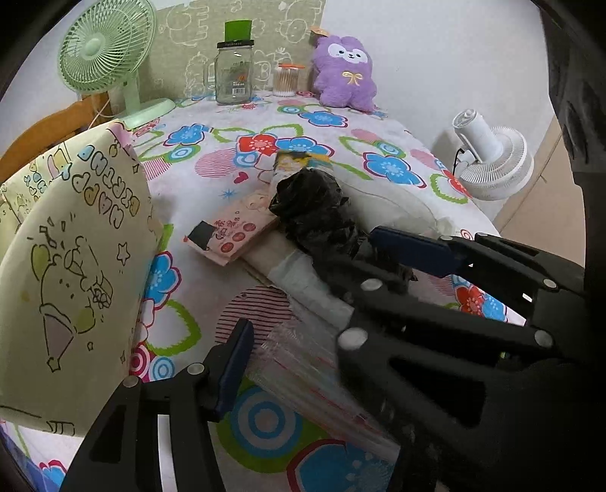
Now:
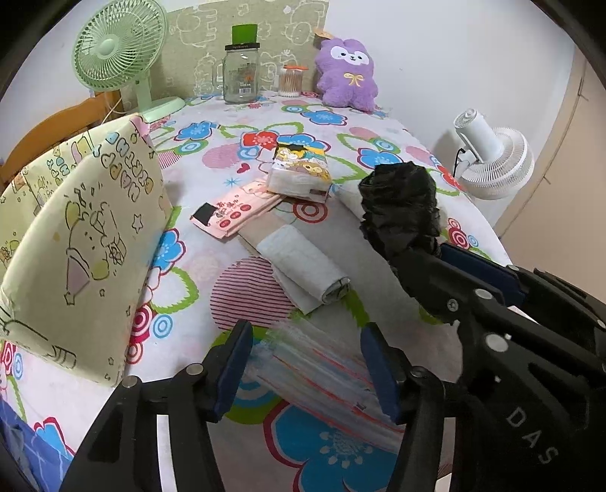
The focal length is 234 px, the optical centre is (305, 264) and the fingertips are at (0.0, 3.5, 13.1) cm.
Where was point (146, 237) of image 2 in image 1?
[135, 267]
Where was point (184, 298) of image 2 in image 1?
[184, 337]
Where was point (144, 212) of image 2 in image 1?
[130, 239]
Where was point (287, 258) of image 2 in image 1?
[307, 289]
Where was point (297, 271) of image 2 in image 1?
[321, 304]
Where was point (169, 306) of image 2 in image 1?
[168, 347]
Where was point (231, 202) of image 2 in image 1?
[231, 220]
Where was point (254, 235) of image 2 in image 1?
[263, 262]
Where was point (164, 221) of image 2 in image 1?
[155, 243]
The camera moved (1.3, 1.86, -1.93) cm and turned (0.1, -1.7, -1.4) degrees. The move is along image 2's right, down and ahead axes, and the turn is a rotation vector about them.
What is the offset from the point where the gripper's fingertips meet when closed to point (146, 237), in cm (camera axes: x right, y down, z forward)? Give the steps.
Match in image 1: (135, 267)
Lens distortion: too large to triangulate
Estimated depth ~ 13.6 cm
Right of the camera ~ -11.2 cm
Down from the camera ~ -1.9 cm
Offset = (right, down, depth) - fingertips = (-11.2, -1.9, 13.6) - (0.0, 3.5, 13.1) = (-11.2, -5.4, 0.5) cm
Would the fingertips close on that exact spot? no
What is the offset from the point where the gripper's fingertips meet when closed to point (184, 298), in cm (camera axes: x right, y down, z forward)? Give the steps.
Match in image 1: (184, 337)
Lens distortion: too large to triangulate
Estimated depth ~ 13.7 cm
Right of the camera ~ -7.9 cm
Down from the camera ~ 2.2 cm
Offset = (right, down, depth) - fingertips = (-7.9, 2.2, 13.7) - (0.0, 3.5, 13.1) = (-7.9, -1.3, 0.6) cm
Would the fingertips close on that exact spot? no
